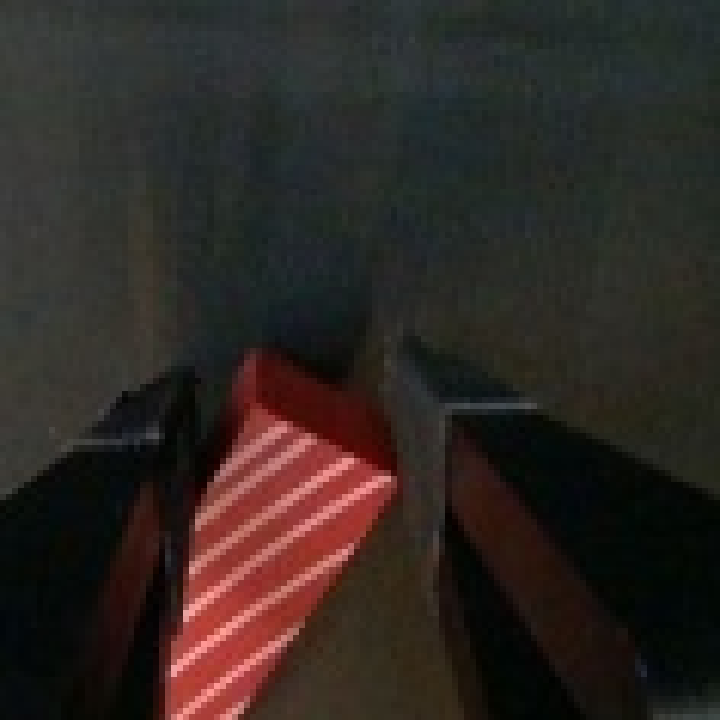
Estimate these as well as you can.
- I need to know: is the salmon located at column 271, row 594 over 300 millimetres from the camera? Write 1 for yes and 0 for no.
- 0
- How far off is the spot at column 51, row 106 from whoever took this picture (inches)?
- Around 6.2 inches.
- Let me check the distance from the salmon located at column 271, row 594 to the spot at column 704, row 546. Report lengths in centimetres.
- Around 7.5 centimetres.
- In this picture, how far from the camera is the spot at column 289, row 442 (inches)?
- Around 5.5 inches.
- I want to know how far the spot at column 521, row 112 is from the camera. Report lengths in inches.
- Around 6.0 inches.
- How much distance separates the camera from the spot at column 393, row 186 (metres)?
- Around 0.157 metres.
